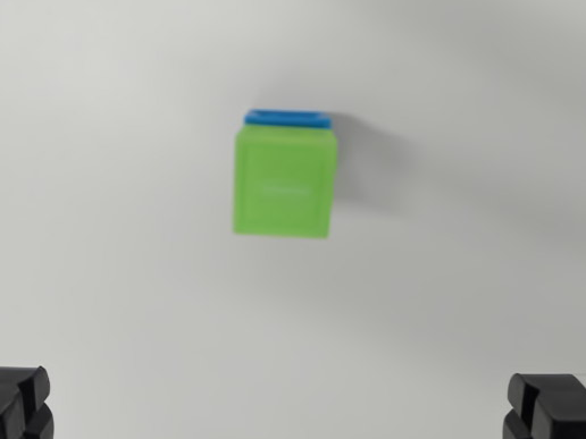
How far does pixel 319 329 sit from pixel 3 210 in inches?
9.84

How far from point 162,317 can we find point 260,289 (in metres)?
0.079

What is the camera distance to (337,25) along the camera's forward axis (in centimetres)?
38.7

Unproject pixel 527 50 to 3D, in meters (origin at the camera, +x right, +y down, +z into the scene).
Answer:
(0.156, -0.113, 0.390)

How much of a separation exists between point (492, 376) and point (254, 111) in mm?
275

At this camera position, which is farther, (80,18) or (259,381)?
(259,381)

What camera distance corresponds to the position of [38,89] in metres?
0.399

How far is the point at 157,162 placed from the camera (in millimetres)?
412

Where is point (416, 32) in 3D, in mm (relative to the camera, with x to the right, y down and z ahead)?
(82, -124, 388)

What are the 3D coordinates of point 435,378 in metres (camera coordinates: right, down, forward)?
(0.113, 0.126, 0.453)

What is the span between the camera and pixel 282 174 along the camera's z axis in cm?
30.7

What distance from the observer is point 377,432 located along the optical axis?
46.6cm

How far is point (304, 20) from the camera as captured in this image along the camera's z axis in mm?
387

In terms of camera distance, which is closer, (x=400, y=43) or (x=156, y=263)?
(x=400, y=43)

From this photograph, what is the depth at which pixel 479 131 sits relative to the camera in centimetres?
40.4

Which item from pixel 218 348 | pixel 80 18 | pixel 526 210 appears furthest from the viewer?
pixel 218 348

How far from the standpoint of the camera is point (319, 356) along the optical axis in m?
0.450

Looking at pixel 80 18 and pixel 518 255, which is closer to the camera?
pixel 80 18

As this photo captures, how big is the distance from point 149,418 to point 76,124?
23.9 cm

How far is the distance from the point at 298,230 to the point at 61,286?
0.723 ft

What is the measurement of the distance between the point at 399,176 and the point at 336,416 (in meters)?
0.202

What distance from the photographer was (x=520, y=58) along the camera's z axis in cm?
39.1

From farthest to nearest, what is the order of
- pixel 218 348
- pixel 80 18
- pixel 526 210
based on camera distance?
1. pixel 218 348
2. pixel 526 210
3. pixel 80 18
